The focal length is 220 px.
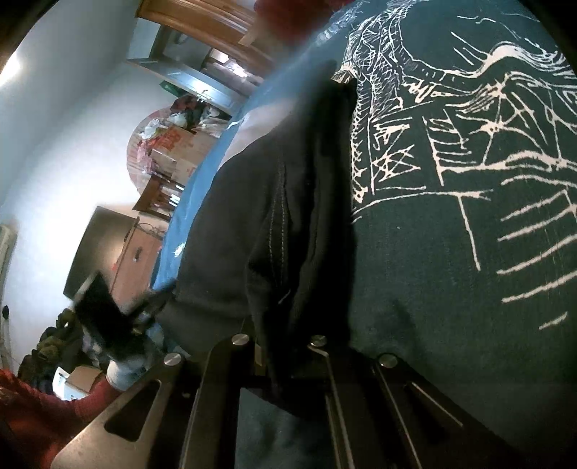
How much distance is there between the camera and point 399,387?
0.216ft

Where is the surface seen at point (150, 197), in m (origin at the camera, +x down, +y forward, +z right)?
(-0.423, 1.806, -1.329)

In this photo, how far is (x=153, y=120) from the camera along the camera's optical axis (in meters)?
1.712

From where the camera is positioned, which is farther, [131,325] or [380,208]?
[131,325]

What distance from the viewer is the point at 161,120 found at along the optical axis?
1753mm

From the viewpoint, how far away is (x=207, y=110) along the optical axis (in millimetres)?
2065

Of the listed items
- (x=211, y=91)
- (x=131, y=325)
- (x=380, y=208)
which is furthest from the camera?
(x=211, y=91)

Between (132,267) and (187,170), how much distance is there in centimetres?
96.5

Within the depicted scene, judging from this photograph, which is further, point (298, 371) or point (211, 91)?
point (211, 91)

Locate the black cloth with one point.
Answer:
[281, 231]

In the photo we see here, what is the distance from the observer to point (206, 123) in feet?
6.512

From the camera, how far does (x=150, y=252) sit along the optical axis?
4.738ft

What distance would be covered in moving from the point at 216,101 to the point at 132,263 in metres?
1.885

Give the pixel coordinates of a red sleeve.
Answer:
(47,403)

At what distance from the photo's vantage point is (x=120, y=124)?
166.4 cm

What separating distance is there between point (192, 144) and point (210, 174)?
149.5 cm

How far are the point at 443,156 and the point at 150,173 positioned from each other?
2283 mm

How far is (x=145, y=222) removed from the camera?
5.625 ft

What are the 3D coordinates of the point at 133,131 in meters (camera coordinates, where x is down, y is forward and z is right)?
(-1.195, 1.758, -1.686)
